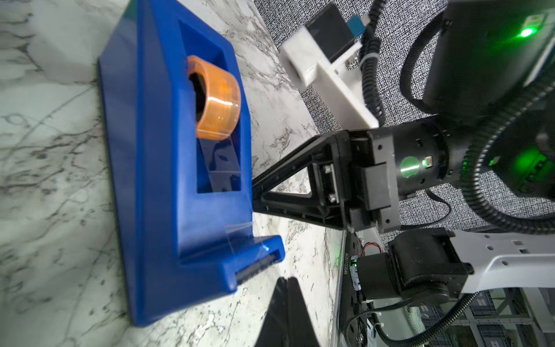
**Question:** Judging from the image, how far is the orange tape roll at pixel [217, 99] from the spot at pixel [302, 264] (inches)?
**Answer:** approx. 8.1 inches

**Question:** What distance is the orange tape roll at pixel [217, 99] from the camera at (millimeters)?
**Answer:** approx. 85 millimeters

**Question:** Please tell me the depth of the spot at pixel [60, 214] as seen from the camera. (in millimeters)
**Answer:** approx. 88 millimeters

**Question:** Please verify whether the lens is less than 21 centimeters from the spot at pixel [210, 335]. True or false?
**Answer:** true

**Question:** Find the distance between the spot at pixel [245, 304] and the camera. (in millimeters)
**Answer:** approx. 152 millimeters

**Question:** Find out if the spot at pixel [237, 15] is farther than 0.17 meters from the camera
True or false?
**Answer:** true

